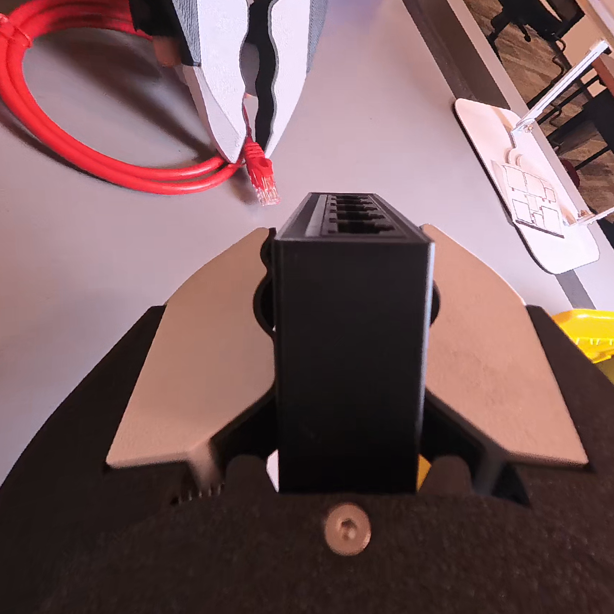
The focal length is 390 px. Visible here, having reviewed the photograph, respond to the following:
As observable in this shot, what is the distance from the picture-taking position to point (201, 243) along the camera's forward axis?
0.682 ft

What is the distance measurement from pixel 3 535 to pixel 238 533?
33mm

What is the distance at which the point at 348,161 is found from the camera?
285 millimetres

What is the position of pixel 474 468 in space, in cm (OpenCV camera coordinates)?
(2.9, 2.7, 6.7)

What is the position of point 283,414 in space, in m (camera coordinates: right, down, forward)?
(-0.003, 0.017, 0.068)

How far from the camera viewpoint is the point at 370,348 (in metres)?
0.06

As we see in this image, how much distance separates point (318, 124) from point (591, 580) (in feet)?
0.97

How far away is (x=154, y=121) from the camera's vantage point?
218mm

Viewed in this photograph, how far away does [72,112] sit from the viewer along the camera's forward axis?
198 mm

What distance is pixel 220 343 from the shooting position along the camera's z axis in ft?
0.28

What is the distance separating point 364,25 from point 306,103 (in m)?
0.18

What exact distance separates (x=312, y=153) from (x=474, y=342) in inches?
8.86

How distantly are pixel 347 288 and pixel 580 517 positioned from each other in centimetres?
4.5

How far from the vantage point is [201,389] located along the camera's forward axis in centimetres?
7.7

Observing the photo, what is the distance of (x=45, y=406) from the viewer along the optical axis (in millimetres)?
159

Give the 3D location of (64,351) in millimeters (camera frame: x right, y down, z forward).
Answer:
(-93, 15, 167)

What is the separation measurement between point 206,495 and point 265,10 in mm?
214

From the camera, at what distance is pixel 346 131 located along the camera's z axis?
0.972ft
